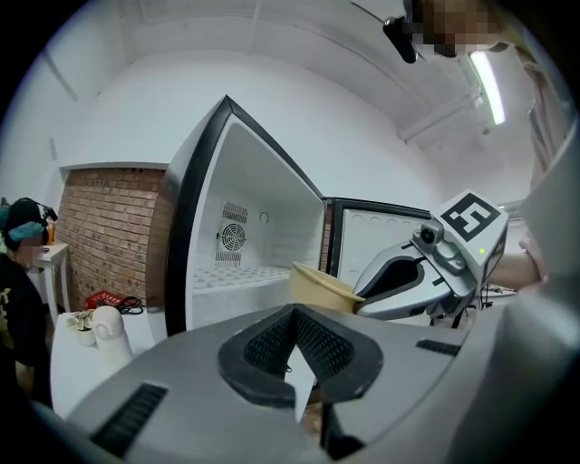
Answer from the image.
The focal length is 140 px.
Please estimate how far point (178, 246) lies from point (339, 236). (in millimeters) Just the number.
Answer:
399
Determine the distance from point (312, 311) to point (322, 232). (in millimeters) Just the number.
Answer:
356
I want to know how far point (204, 188) is from point (283, 163). (in millimeters) Just the number.
Answer:
163
Point (204, 188) and point (283, 163): how much farther off is the second one? (in millimeters) Just the number.
Answer:
114
I'd like the distance from the camera to point (339, 236). (in millimeters) Just the number.
Answer:
412
Which sits closer to the camera, point (322, 232) or point (178, 246), in this frame?
Answer:
point (178, 246)
Give me the depth of point (312, 311). (in millimeters) Just the number.
Answer:
97
the depth at point (271, 169)? (in millimeters) Just the number.
Answer:
265
